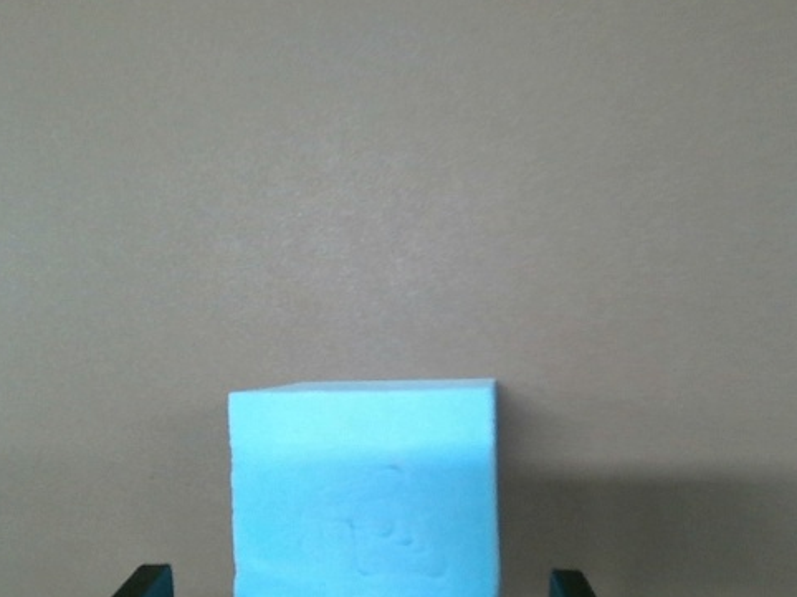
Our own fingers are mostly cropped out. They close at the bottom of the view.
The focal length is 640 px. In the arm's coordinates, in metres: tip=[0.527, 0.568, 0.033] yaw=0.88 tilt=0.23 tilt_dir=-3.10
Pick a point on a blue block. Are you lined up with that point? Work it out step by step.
Blue block: pixel (364, 516)
Going straight down, the gripper lands at: (367, 582)
Offset right in the picture ≈ 0.004 m
Offset up in the picture ≈ 0.022 m
Picture right, in the arm's axes = (cos(yaw), sin(yaw)) = (cos(0.88), sin(0.88)) = (0.637, 0.771)
Picture up, in the arm's axes = (-sin(yaw), cos(yaw)) = (-0.771, 0.637)
Move = offset right × picture right + offset up × picture up = 0.004 × (0.637, 0.771) + 0.022 × (-0.771, 0.637) = (-0.014, 0.017) m
Goal = tip + move = (0.527, 0.568) + (-0.014, 0.017) = (0.513, 0.585) m
Distance to move = √((-0.014)² + 0.017²) = 0.022 m
Lined up (within 0.02 m)? 0.022 ≥ 0.02, so no
